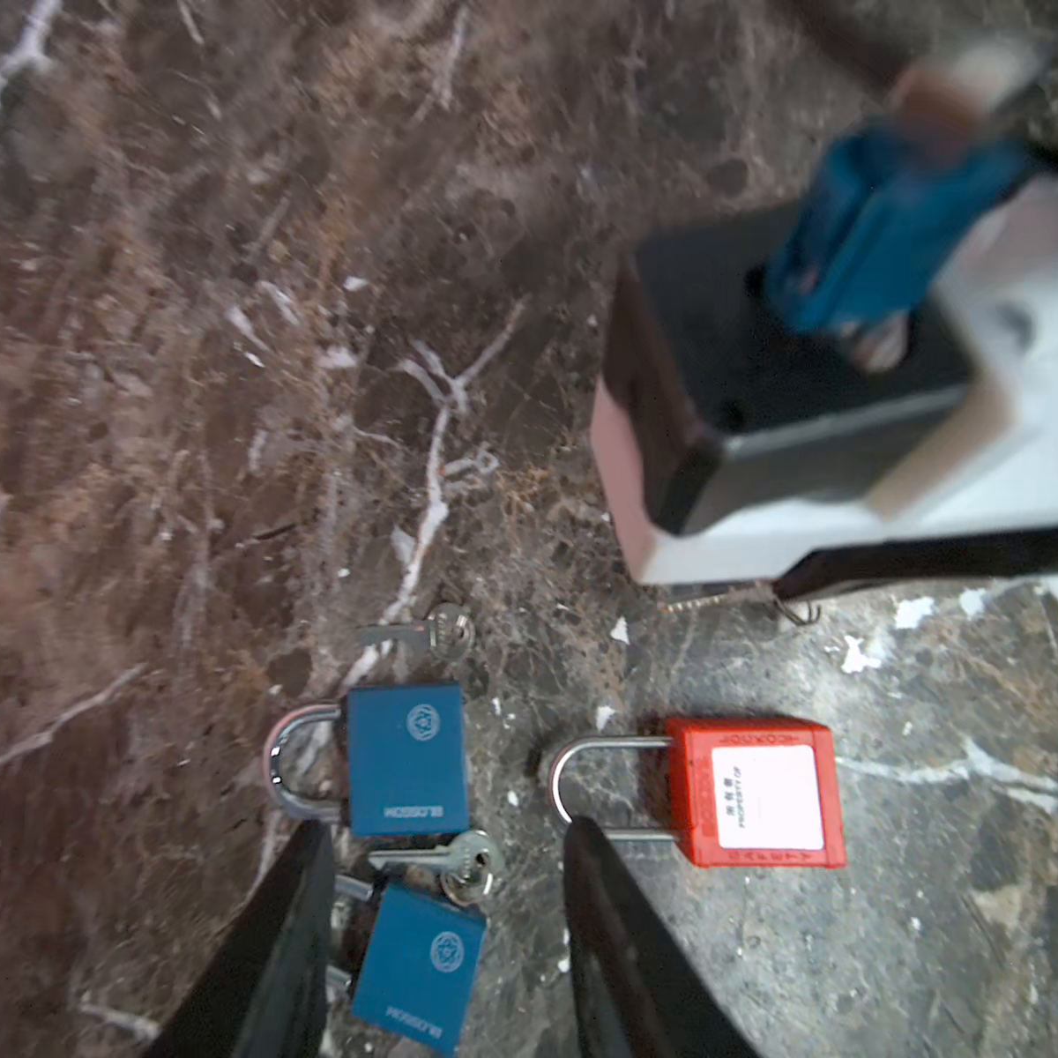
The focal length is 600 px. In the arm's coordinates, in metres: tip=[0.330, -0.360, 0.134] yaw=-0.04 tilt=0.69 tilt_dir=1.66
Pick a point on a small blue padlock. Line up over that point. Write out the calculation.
Small blue padlock: pixel (427, 935)
Spot straight below the gripper: (470, 751)
Gap right in the image ≈ -0.015 m
Gap up in the image ≈ -0.052 m
Image right, in the arm's axes = (cos(yaw), sin(yaw)) = (cos(-0.04), sin(-0.04)) = (0.999, -0.040)
Image up, in the arm's axes = (-sin(yaw), cos(yaw)) = (0.040, 0.999)
Move = gap right × image right + gap up × image up = -0.015 × (0.999, -0.040) + (-0.052) × (0.040, 0.999) = (-0.017, -0.051) m
Goal = tip + move = (0.330, -0.360) + (-0.017, -0.051) = (0.313, -0.411) m
Distance to move = √((-0.017)² + (-0.051)²) = 0.054 m
Lined up before the move (within 0.02 m)? 0.054 ≥ 0.02, so no
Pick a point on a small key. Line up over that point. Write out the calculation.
Small key: pixel (444, 633)
Spot straight below the gripper: (470, 751)
Gap right in the image ≈ -0.009 m
Gap up in the image ≈ 0.036 m
Image right, in the arm's axes = (cos(yaw), sin(yaw)) = (cos(-0.04), sin(-0.04)) = (0.999, -0.040)
Image up, in the arm's axes = (-sin(yaw), cos(yaw)) = (0.040, 0.999)
Move = gap right × image right + gap up × image up = -0.009 × (0.999, -0.040) + 0.036 × (0.040, 0.999) = (-0.008, 0.036) m
Goal = tip + move = (0.330, -0.360) + (-0.008, 0.036) = (0.322, -0.324) m
Distance to move = √((-0.008)² + 0.036²) = 0.037 m
Lined up before the move (within 0.02 m)? 0.037 ≥ 0.02, so no
